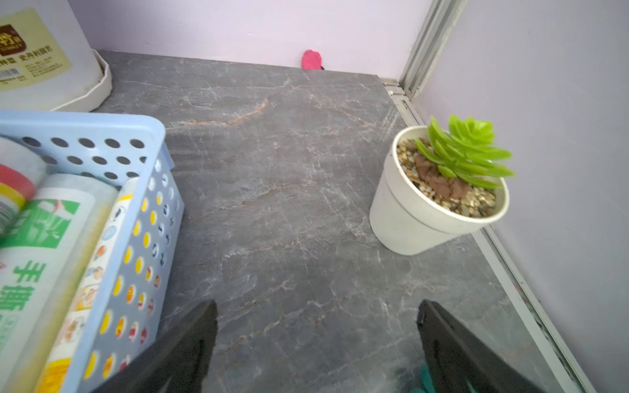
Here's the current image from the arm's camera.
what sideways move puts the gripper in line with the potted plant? Maybe 0.094 metres to the right.
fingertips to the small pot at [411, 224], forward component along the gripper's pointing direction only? 0.081 metres along the approach axis.
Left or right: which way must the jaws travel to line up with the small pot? Confirmed: right.
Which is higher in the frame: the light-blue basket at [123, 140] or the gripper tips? In the frame, the light-blue basket at [123, 140] appears higher than the gripper tips.
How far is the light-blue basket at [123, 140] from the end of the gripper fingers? The light-blue basket is 0.168 metres away.
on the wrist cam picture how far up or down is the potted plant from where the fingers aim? About 0.013 metres up.
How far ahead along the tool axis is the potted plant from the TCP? 0.085 metres from the fingertips.
